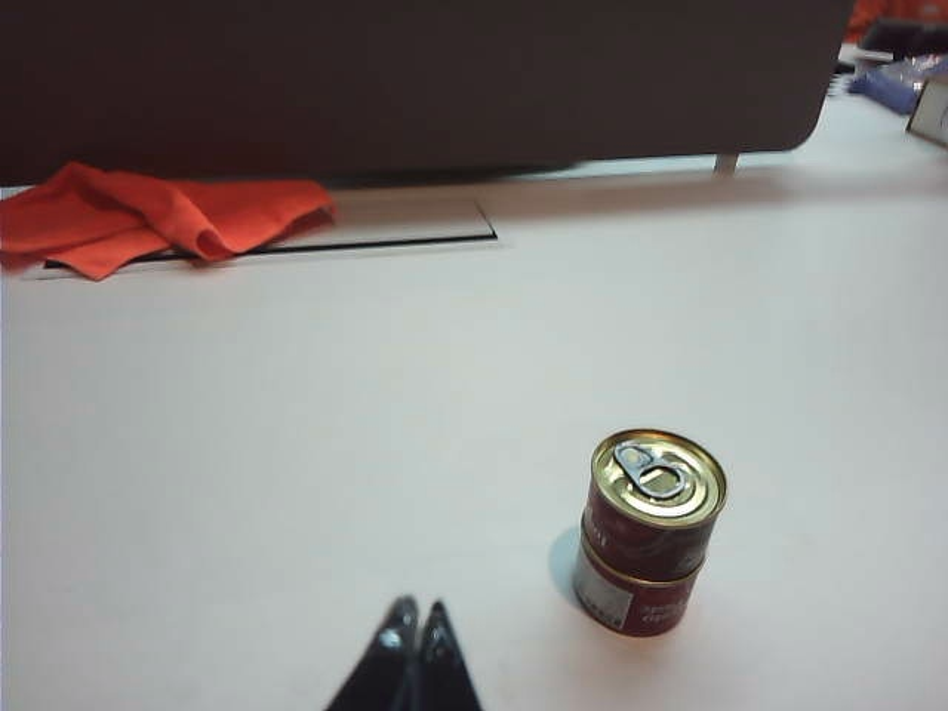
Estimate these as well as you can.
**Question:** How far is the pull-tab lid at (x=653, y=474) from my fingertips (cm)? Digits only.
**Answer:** 18.5

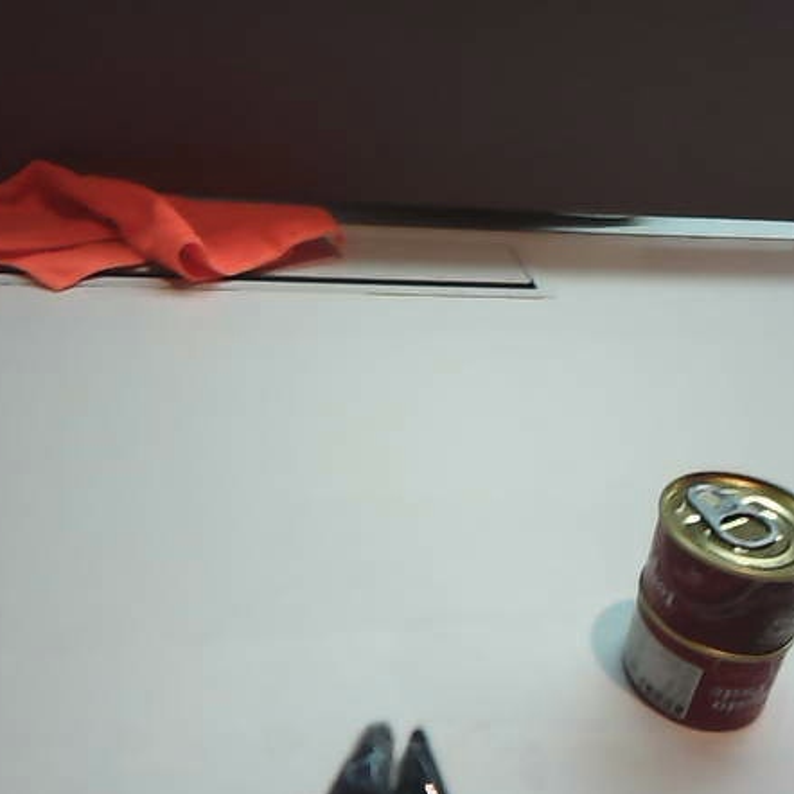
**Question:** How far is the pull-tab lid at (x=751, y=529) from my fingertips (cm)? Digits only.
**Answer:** 18.3

